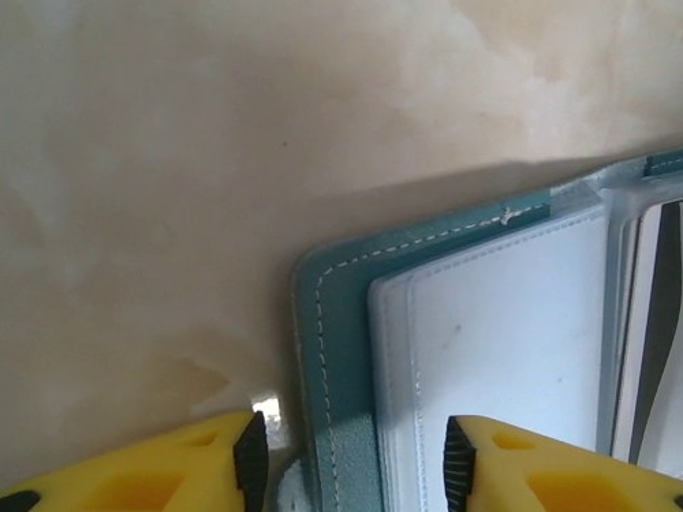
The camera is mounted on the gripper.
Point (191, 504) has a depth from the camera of 0.06 meters.
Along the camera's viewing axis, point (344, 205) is 0.09 meters out.
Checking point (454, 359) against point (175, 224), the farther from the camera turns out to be point (454, 359).
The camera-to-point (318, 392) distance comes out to 0.09 meters.
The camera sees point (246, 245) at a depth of 0.08 meters.
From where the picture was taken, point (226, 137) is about 0.08 meters away.
